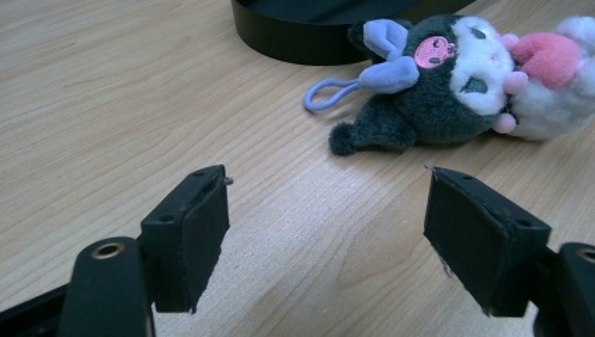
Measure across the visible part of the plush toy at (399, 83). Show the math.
Physical size: about 11.4 cm
Opposite edges: (309, 91), (525, 74)
Size in the image = sqrt((525 - 309)^2 + (91 - 74)^2) = 217 px
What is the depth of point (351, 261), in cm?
13.3
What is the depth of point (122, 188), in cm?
15.9
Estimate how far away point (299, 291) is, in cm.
12.6
